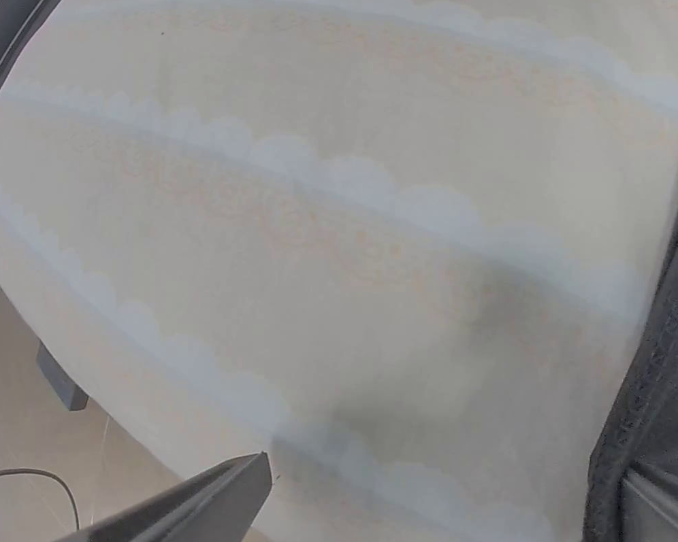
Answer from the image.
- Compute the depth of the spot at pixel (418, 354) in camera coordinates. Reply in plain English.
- Maybe 96 millimetres.
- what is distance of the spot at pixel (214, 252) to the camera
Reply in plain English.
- About 125 millimetres from the camera.
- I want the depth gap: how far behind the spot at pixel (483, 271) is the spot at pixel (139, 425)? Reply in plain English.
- The gap is 37 millimetres.
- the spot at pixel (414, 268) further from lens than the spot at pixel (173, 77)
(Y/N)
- N.
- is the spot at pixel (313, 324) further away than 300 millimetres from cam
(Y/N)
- N.
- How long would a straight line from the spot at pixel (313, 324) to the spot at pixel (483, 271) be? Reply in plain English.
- About 53 millimetres.
